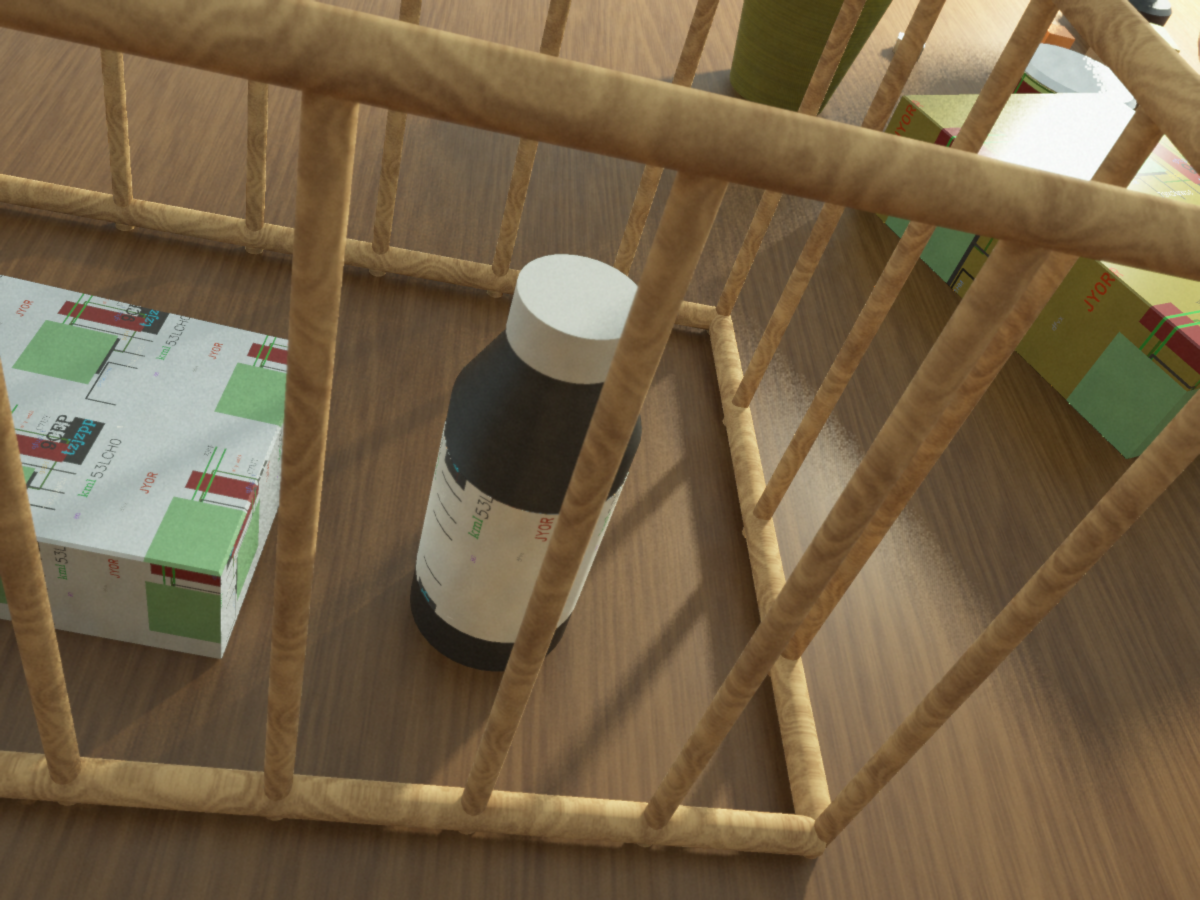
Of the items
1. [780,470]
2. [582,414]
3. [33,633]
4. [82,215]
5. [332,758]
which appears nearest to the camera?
[33,633]

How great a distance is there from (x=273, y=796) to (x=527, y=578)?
79mm

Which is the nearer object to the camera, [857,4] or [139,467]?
[139,467]

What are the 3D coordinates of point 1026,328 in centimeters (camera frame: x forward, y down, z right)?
(22.1, -2.6, 9.1)

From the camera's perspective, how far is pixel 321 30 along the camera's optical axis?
0.375ft

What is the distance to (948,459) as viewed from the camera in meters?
0.42

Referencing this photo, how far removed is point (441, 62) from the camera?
117mm

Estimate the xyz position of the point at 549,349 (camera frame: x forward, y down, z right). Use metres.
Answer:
(0.224, -0.022, -0.011)

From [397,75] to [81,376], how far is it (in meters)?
0.20

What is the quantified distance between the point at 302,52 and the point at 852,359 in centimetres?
21.4

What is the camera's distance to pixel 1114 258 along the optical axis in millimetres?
139

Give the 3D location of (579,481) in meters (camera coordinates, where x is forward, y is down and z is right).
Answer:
(0.170, 0.005, -0.003)

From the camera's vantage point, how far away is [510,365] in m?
0.23

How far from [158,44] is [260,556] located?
0.21 meters

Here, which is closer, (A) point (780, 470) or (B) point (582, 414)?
(B) point (582, 414)

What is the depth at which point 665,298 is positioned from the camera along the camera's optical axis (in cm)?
14.2

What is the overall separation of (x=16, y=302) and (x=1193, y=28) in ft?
3.43

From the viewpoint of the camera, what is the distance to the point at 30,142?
409mm

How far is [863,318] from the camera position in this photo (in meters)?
0.29

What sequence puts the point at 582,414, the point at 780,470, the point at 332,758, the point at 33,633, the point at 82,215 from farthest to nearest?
1. the point at 82,215
2. the point at 780,470
3. the point at 332,758
4. the point at 582,414
5. the point at 33,633

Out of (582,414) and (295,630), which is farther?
(582,414)

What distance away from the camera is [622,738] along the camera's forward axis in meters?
0.29

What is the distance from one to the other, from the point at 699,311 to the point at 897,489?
183mm
